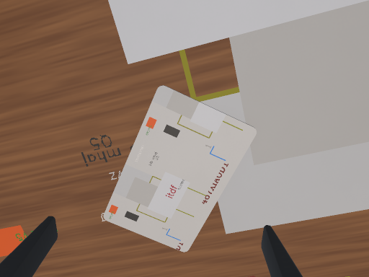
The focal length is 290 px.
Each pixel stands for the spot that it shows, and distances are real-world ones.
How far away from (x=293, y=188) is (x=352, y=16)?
0.09 m

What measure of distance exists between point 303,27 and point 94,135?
0.369 ft

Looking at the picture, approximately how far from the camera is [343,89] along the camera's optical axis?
0.14 meters

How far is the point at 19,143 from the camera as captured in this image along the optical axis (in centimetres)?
15.5

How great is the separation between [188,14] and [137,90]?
0.04 m

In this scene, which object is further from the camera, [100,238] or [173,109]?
[100,238]

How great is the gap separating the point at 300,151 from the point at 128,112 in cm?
9.0

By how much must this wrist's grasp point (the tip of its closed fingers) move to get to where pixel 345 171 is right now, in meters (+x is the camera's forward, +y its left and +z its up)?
(0.036, -0.093, 0.020)

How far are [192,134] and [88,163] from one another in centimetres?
5.9

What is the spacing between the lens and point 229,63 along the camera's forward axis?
135 millimetres

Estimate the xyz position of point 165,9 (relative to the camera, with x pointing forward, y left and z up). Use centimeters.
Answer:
(12.8, 0.8, 5.7)

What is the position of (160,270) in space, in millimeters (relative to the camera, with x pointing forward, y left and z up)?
(179, 15, -82)

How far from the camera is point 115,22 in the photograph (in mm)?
131

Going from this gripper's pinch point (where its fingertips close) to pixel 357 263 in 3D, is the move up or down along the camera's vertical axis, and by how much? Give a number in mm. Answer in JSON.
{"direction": "down", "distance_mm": 37}

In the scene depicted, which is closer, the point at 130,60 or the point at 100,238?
the point at 130,60

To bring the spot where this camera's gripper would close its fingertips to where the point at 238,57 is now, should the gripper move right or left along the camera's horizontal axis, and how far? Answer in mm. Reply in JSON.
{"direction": "right", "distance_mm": 35}

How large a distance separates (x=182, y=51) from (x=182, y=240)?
0.10 meters

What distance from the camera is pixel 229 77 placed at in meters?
0.14

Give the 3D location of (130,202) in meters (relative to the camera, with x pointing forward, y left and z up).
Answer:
(0.162, 0.030, -0.036)

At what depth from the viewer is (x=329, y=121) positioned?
5.56 inches

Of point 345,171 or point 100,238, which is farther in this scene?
point 100,238

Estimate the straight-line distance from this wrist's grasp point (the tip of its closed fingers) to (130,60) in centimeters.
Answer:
7.8

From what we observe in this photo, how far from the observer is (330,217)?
0.523 feet

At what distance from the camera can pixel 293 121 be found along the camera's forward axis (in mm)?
142

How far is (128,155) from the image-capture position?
153 millimetres
